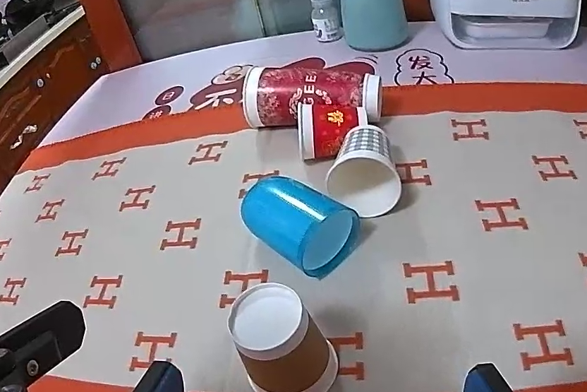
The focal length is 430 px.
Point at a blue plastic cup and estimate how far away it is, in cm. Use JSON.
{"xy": [305, 225], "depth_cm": 37.8}
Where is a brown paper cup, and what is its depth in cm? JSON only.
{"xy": [290, 362], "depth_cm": 29.5}
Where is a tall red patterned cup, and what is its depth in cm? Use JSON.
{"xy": [274, 92], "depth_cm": 52.7}
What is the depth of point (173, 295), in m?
0.431
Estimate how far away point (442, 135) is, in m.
0.521
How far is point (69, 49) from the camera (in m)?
1.661
